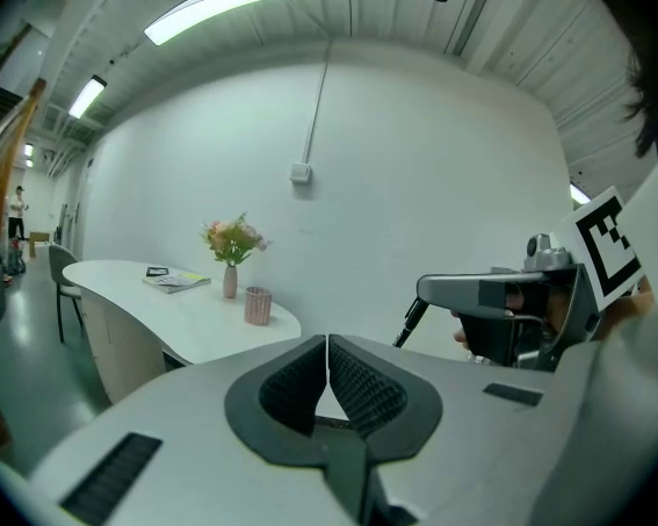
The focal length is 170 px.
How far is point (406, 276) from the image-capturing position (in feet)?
2.509

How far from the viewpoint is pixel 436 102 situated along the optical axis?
679mm

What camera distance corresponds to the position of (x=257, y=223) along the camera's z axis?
842mm

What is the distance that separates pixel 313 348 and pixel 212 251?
1.043 metres

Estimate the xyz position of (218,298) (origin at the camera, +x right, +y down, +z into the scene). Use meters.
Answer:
(-0.451, 0.153, 0.648)

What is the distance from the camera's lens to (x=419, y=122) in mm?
707

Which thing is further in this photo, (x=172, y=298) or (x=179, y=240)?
(x=179, y=240)

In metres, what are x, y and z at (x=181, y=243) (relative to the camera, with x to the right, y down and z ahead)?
(-0.951, -0.115, 0.931)

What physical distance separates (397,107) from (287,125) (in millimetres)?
621

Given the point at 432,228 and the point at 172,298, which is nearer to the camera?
the point at 172,298

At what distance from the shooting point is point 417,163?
72.7 cm

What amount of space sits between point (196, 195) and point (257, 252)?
59.2cm

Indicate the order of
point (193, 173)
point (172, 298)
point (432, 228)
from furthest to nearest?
point (193, 173), point (432, 228), point (172, 298)

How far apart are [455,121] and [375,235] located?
0.830 metres

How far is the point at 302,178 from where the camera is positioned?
756mm

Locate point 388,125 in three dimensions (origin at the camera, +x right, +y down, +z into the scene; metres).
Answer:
(0.309, -0.705, 0.731)

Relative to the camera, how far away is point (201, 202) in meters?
0.892

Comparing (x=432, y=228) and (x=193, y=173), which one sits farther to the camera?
(x=193, y=173)

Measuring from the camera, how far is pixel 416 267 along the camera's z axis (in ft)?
2.485

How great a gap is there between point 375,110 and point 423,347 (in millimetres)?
1252

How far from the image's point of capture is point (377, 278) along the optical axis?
781mm

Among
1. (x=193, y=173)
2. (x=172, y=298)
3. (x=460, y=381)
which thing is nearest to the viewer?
(x=460, y=381)

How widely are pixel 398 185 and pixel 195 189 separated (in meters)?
1.192
